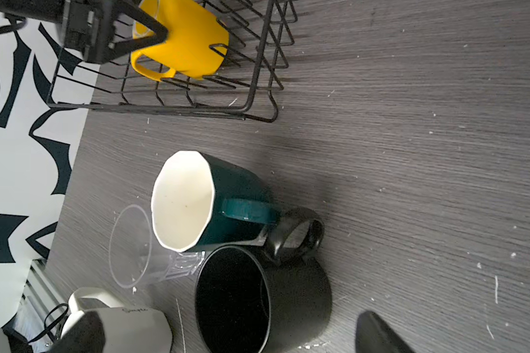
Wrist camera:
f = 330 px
(1) Reading the scene left to right like a line of text, which comes first, the white mug at (138, 336) or the black mug at (276, 316)? Return JSON.
Solution: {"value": "the white mug"}
(2) Turn the image a quarter turn counterclockwise. Which of the black mug at (276, 316) or the yellow mug at (197, 32) would then be further left? Return JSON.
Solution: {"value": "the yellow mug"}
(3) From the camera's perspective, should a hand pushing the yellow mug at (197, 32) sideways toward the gripper start on its right or left side? Return JSON.
Solution: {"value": "left"}
(4) A lid slides in horizontally and hides the white mug at (138, 336) only after hiding the black mug at (276, 316). From which side of the image does it enter: left or right? Return JSON.
Solution: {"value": "right"}
(5) Cropping in from just one edge, from which edge, top or bottom, would the white mug at (138, 336) survive longer than the yellow mug at (197, 32)? Return JSON.
Solution: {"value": "top"}
